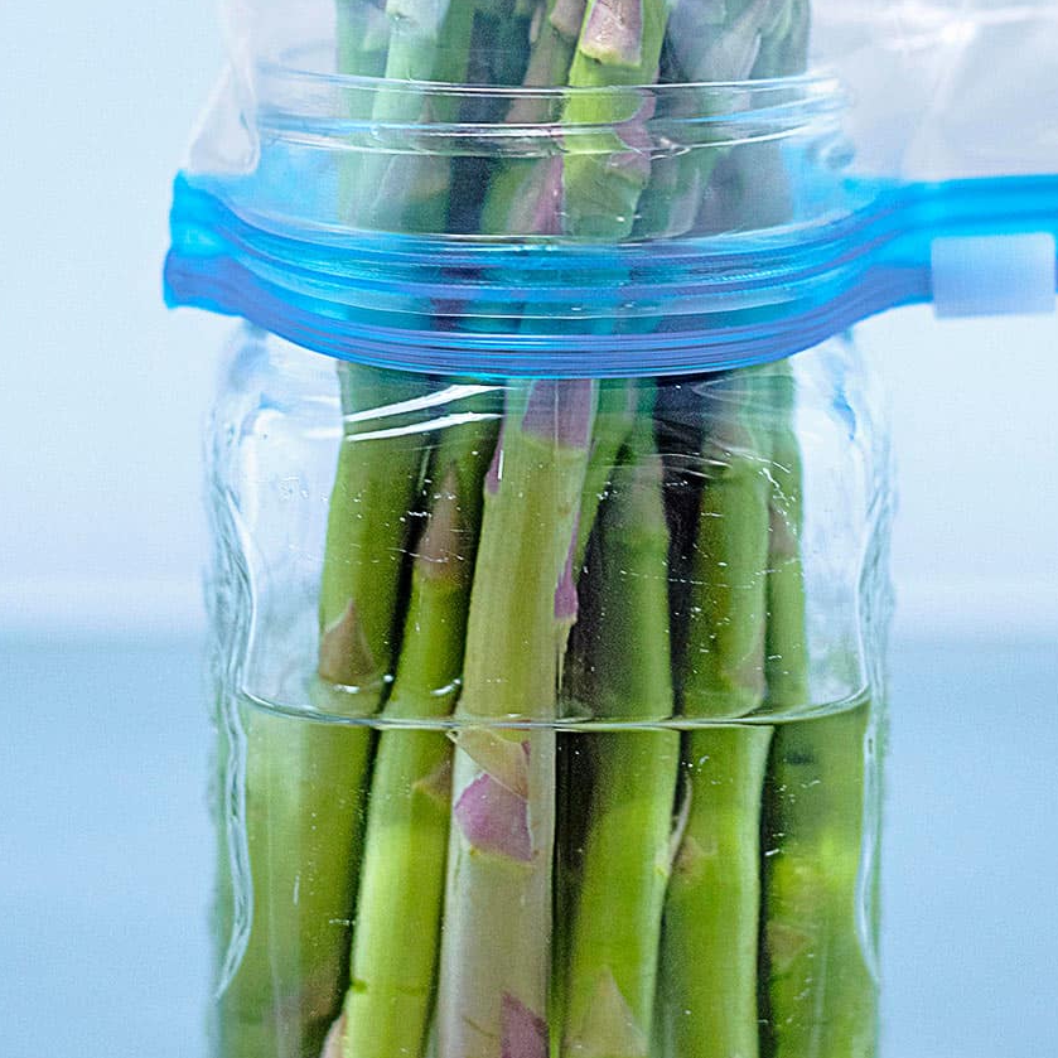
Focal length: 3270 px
the glass jar depth:
15.6 inches
depth at the green asparagus stalk at pixel x=563, y=441:
15.7 inches
distance the glass jar at pixel x=545, y=798 to the asparagus bunch at pixel x=563, y=474:
1.5 inches
the asparagus bunch depth estimate:
15.6 inches
the surface at x=298, y=1046 ↔ the green asparagus stalk at pixel x=563, y=441 distance:
3.3 inches
depth reading for the mason jar rim:
15.8 inches
measured distance the mason jar rim at pixel x=534, y=111 to the asparagus spear at pixel x=420, y=204:
0.7 inches
